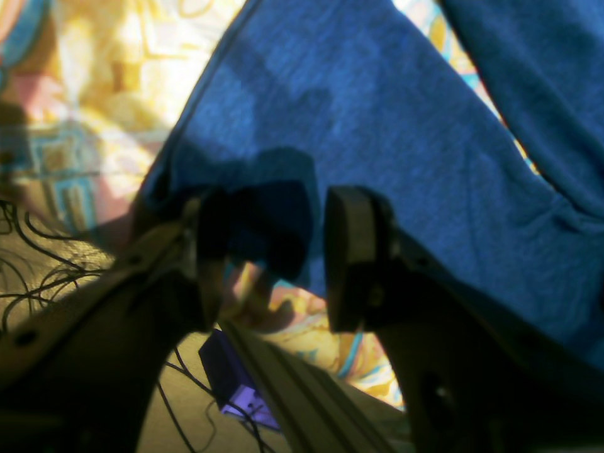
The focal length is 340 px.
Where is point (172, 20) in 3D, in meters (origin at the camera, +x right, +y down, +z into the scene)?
(-0.037, -0.058, 0.095)

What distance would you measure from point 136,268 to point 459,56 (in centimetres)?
15.4

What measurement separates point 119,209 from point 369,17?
0.108 metres

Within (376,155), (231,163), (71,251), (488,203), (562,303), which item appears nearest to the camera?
(231,163)

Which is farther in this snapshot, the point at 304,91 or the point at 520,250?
the point at 520,250

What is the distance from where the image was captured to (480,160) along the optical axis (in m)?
0.176

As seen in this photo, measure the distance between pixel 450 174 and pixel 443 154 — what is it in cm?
1.2

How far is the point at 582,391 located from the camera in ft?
0.166

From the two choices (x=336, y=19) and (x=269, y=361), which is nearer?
(x=336, y=19)

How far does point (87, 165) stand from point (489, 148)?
176 millimetres

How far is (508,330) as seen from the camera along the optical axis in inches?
2.43

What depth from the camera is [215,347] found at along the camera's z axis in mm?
451

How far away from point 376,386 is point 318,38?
17.5 cm

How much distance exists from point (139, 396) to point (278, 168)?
8.2 cm

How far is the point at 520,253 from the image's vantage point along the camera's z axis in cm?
22.5

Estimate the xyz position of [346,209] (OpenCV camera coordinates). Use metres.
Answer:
(0.011, -0.004, 0.090)

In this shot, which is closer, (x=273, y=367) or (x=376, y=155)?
(x=376, y=155)

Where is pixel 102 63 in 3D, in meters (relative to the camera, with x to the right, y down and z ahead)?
(-0.054, -0.044, 0.090)

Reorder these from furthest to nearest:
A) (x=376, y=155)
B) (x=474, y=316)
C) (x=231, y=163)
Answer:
(x=376, y=155) > (x=231, y=163) > (x=474, y=316)

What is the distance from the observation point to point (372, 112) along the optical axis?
138mm

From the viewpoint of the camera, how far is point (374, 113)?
0.138 metres

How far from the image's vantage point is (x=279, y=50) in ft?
0.369

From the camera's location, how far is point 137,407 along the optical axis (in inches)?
2.97
